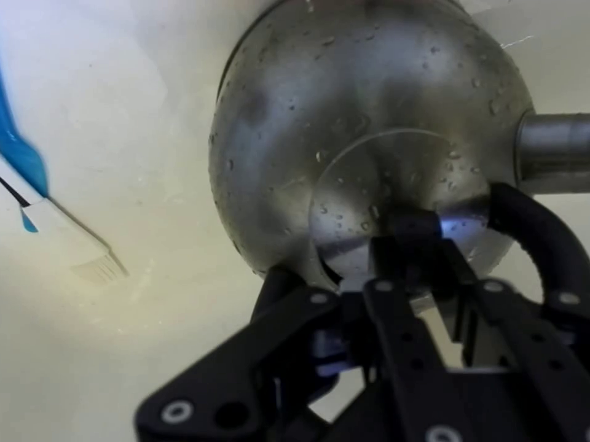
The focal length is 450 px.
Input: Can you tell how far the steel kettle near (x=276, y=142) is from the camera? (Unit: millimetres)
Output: That's 177 millimetres.
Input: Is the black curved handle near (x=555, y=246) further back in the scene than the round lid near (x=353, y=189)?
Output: No.
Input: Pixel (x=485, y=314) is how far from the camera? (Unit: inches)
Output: Estimated at 4.4 inches.
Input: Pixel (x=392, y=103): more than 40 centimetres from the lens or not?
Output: No.
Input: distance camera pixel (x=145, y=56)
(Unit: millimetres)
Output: I'd estimate 280 millimetres.
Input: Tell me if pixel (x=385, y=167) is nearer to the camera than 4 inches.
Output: No.
